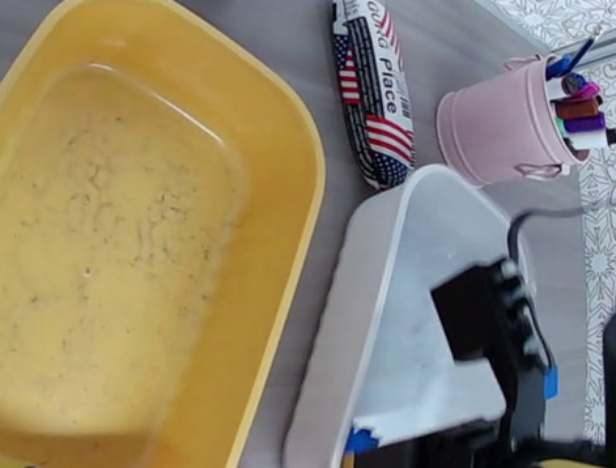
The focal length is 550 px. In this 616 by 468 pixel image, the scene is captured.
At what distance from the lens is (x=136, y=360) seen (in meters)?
0.275

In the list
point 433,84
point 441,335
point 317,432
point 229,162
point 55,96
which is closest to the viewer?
point 55,96

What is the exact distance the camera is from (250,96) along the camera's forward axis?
0.948 ft

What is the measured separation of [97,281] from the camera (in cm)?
26.7

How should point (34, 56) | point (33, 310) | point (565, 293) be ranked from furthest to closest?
point (565, 293) → point (33, 310) → point (34, 56)

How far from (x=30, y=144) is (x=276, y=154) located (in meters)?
0.135

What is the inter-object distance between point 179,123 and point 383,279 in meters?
0.147

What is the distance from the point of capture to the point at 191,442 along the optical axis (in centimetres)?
25.4

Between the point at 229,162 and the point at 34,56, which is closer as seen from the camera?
the point at 34,56

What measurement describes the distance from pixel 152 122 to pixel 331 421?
19.2 centimetres

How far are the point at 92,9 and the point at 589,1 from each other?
66.0 centimetres

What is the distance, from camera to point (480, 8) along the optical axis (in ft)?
1.948

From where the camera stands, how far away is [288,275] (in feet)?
0.886

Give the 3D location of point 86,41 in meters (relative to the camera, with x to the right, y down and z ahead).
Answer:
(-0.113, -0.101, 0.256)

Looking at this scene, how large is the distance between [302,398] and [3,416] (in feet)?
0.568

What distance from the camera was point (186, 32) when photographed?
0.840ft

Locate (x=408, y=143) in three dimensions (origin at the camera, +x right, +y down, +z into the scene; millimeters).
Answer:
(75, -67, 398)

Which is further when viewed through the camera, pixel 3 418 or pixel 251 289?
pixel 251 289

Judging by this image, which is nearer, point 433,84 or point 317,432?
point 317,432

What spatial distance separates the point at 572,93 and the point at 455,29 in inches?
8.17

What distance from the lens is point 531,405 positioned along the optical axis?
237 millimetres

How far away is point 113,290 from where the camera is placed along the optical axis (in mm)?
272

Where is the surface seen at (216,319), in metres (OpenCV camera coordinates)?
(-0.049, 0.046, 0.294)
